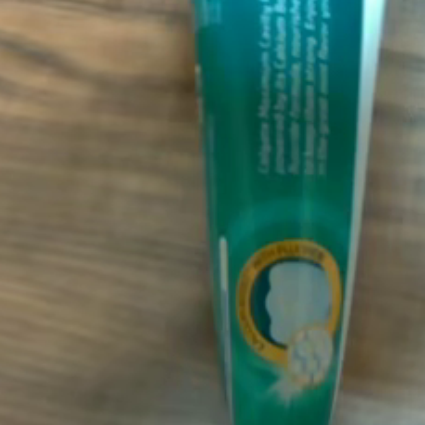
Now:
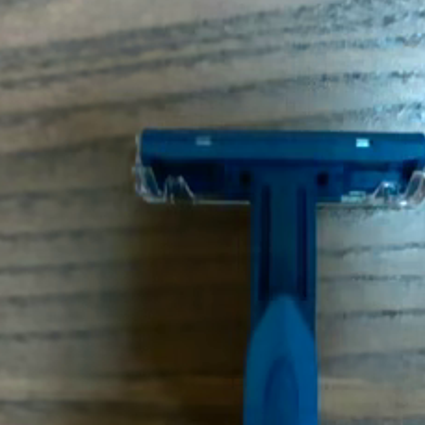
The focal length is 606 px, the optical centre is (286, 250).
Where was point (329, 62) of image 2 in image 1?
out of view
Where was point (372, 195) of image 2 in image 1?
out of view
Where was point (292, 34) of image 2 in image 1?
out of view
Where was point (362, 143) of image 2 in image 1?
out of view
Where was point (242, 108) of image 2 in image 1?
out of view
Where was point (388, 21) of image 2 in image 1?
out of view
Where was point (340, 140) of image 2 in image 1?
out of view
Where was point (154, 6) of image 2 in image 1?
out of view
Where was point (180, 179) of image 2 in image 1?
out of view
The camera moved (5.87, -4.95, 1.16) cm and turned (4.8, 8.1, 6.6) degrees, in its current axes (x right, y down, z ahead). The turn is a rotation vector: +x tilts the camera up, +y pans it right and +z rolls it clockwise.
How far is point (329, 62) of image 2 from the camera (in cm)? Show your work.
Same point in image 1: out of view, so can't triangulate
Depth ≈ 9.3 cm
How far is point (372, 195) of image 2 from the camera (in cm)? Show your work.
Same point in image 1: out of view, so can't triangulate
Depth ≈ 8.8 cm
